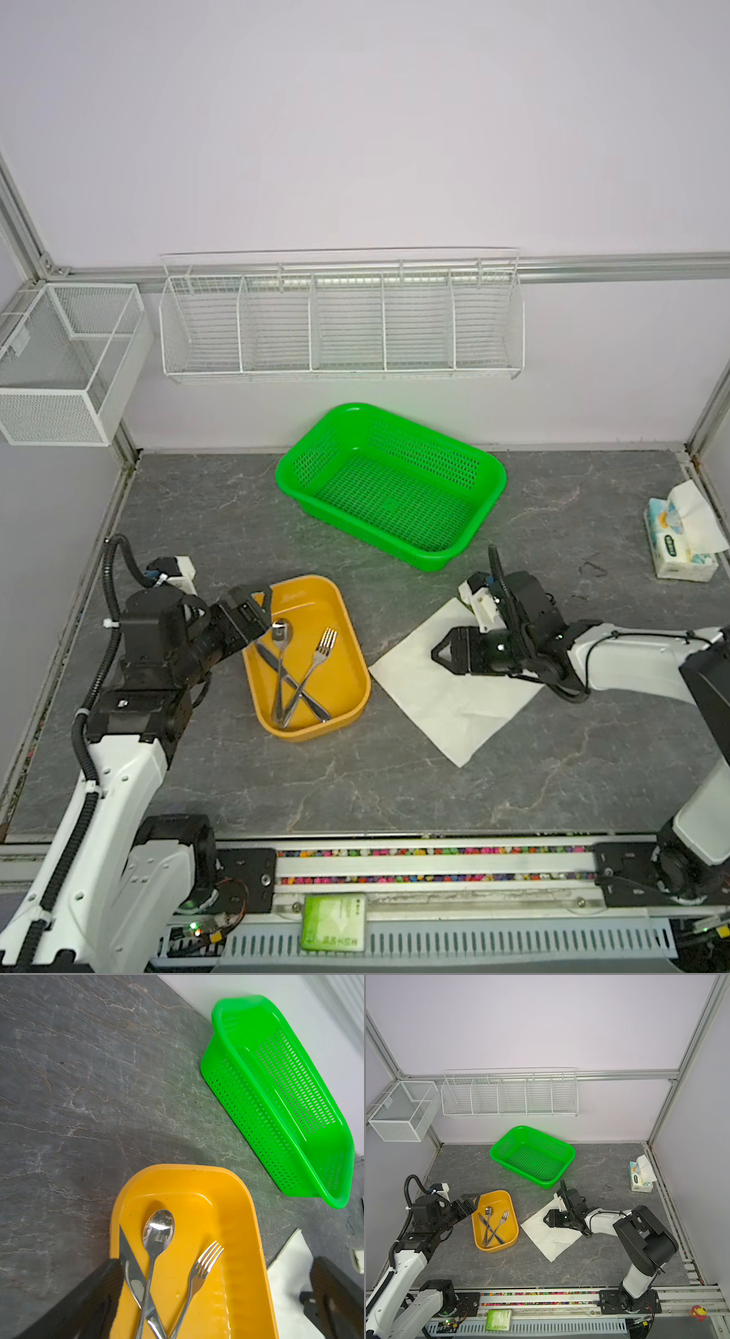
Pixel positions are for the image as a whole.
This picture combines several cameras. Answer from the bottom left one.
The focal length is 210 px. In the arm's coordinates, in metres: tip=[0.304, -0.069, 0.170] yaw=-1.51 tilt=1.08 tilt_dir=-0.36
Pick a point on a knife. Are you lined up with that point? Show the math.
Knife: at (132, 1274)
Where the gripper would land if it went straight down: (115, 1268)
Gap right in the image ≈ 0.017 m
Gap up in the image ≈ -0.005 m
Image right, in the arm's axes = (cos(yaw), sin(yaw)) = (cos(-1.51), sin(-1.51)) = (0.061, -0.998)
Image up, in the arm's axes = (-sin(yaw), cos(yaw)) = (0.998, 0.061)
Move = gap right * image right + gap up * image up = 0.017 * (0.061, -0.998) + (-0.005) * (0.998, 0.061) = (-0.004, -0.017) m
Goal = tip + move = (0.304, -0.069) + (-0.004, -0.017) = (0.300, -0.086) m
Distance to move = sqrt((-0.004)^2 + (-0.017)^2) = 0.017 m
Lined up (within 0.02 m)? 0.017 < 0.02, so yes
